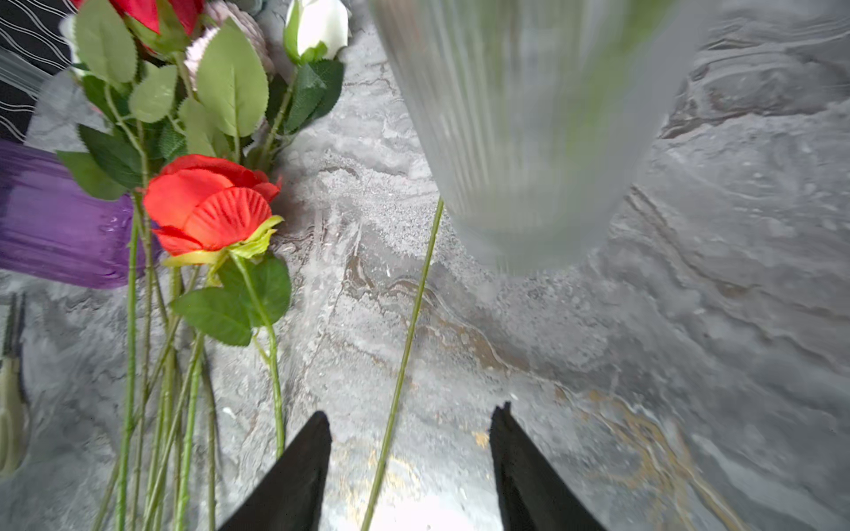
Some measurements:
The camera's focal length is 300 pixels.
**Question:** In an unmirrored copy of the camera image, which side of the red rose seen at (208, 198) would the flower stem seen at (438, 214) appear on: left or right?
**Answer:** right

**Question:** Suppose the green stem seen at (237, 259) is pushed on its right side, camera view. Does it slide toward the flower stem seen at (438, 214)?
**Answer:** no

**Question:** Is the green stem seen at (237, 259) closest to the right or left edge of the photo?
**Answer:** left

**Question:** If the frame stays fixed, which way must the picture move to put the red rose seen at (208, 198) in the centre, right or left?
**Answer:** right

